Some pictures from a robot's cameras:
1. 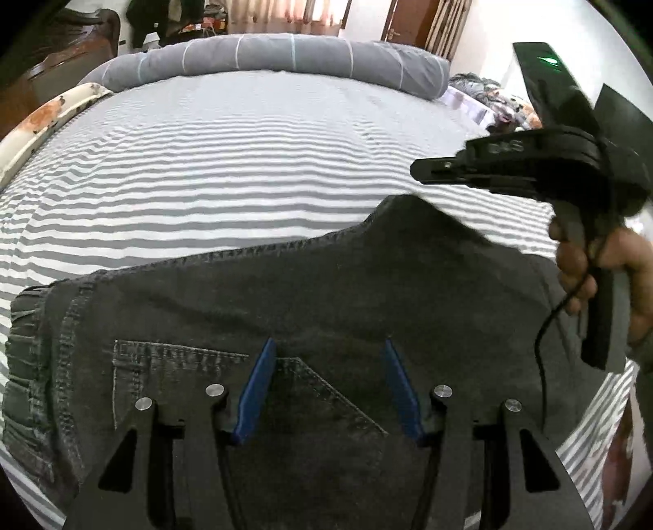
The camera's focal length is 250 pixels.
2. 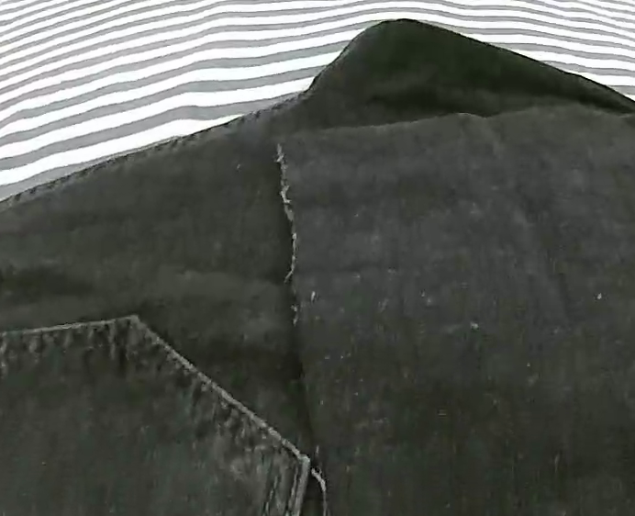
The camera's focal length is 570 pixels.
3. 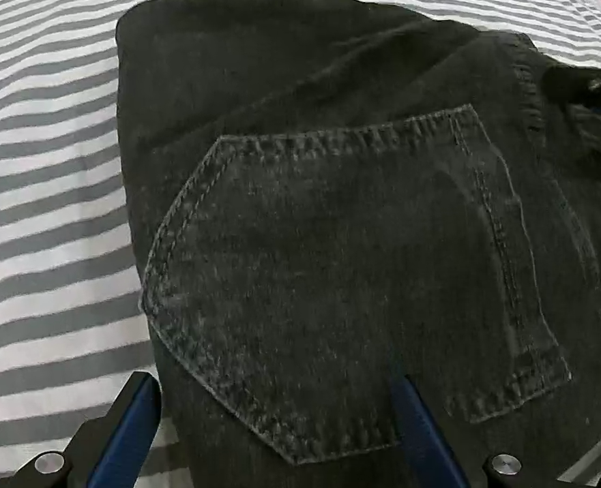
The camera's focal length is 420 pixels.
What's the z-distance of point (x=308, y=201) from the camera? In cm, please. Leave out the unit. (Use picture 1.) 21.7
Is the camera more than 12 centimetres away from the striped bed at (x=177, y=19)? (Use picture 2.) yes
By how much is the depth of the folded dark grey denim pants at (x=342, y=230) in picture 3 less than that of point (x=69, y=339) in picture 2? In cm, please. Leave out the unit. 3.2
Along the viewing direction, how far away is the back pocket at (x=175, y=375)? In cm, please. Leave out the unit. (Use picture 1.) 10.7
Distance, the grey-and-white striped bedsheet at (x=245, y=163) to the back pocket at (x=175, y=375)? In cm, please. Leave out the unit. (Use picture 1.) 21.3
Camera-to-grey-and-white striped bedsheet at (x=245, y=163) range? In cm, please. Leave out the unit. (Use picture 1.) 24.1
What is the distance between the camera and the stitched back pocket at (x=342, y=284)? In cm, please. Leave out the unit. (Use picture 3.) 11.8
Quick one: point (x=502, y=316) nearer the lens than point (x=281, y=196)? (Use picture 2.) yes
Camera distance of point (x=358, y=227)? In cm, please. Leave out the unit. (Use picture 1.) 20.4
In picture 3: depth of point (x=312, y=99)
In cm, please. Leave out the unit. 13.6
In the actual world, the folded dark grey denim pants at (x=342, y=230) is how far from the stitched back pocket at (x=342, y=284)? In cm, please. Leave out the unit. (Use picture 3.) 1.6
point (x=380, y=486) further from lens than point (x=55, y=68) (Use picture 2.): no
